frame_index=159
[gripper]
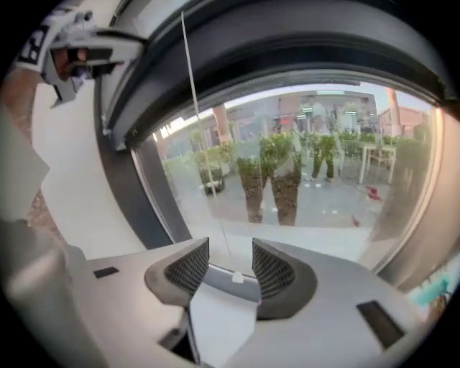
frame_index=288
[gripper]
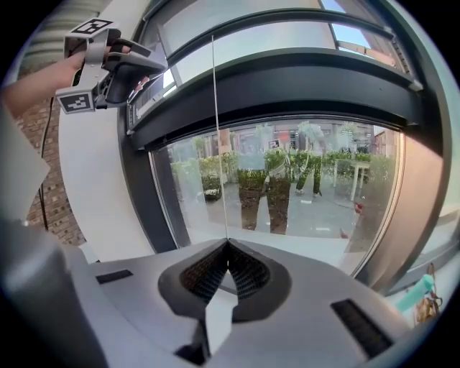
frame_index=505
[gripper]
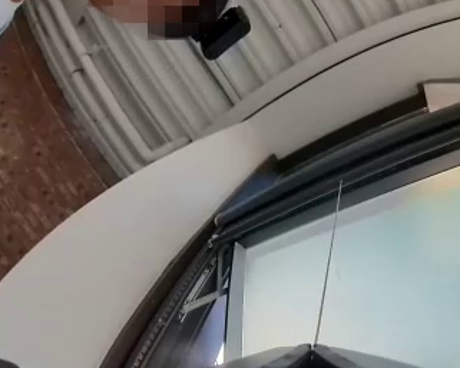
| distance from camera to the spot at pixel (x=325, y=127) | 110 centimetres. |
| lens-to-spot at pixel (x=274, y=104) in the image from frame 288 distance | 14 centimetres. |
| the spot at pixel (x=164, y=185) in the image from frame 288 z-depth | 47 centimetres. |
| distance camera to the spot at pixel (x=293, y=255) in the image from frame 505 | 52 centimetres. |
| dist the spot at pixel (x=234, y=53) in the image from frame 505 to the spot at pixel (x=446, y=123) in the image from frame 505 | 145 centimetres. |
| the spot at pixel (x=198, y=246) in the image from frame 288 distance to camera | 9 centimetres. |
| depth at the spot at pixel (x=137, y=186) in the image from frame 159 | 35 centimetres. |
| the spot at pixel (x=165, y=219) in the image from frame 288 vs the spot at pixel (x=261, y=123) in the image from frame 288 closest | The spot at pixel (x=261, y=123) in the image from frame 288. |
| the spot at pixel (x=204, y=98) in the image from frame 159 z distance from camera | 15 centimetres. |
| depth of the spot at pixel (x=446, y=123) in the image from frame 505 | 30 centimetres. |
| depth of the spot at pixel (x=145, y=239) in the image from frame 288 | 42 centimetres. |
